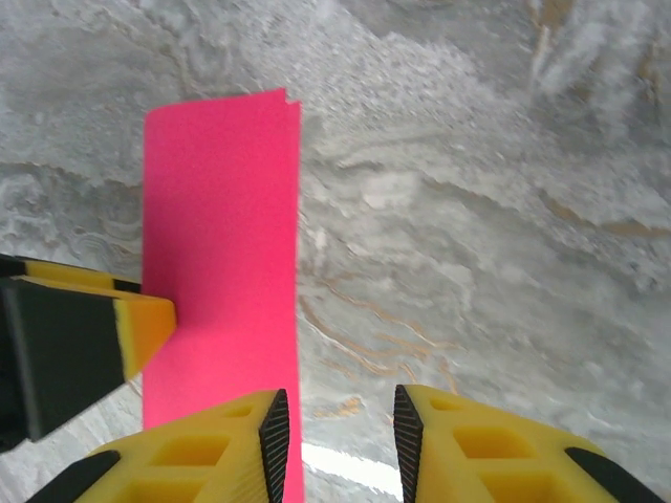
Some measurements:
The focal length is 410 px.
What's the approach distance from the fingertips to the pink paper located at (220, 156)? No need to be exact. 6 in more.
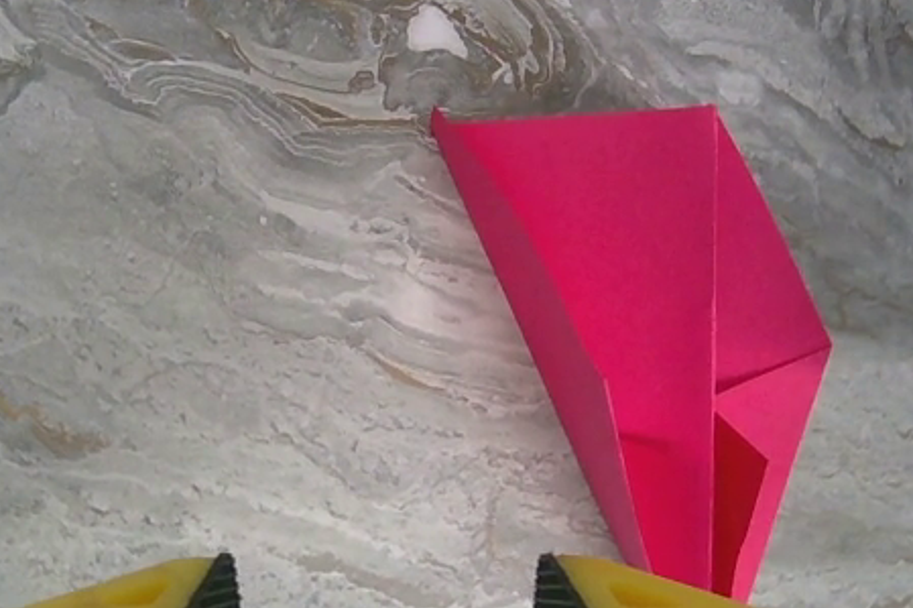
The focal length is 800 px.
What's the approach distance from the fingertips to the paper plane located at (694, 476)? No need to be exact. 4 in more.
